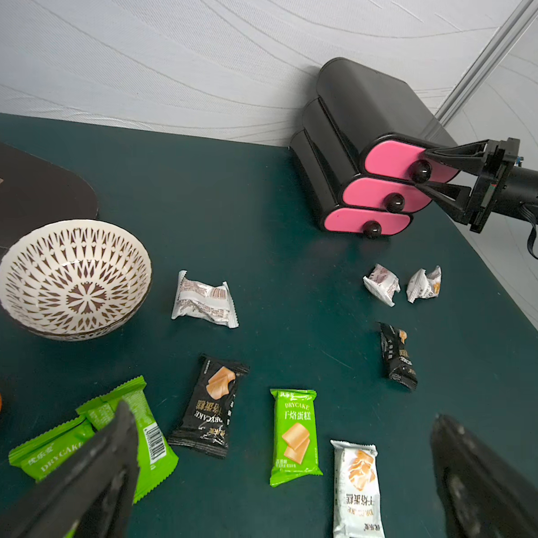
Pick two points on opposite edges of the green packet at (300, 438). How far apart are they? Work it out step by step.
True size: about 4.2 cm
Opposite edges: (274, 438), (316, 438)
Apparent size = 316 - 274 = 42 px
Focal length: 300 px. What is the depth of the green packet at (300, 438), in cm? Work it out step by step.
Distance from the camera = focal length * true size / apparent size = 300 * 4.2 / 42 = 30.0 cm
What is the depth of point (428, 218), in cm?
66.9
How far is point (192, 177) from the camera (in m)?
0.46
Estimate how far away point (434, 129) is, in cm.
45.2
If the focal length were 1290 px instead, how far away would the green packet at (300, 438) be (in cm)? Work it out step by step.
Distance from the camera = focal length * true size / apparent size = 1290 * 4.2 / 42 = 129.0 cm
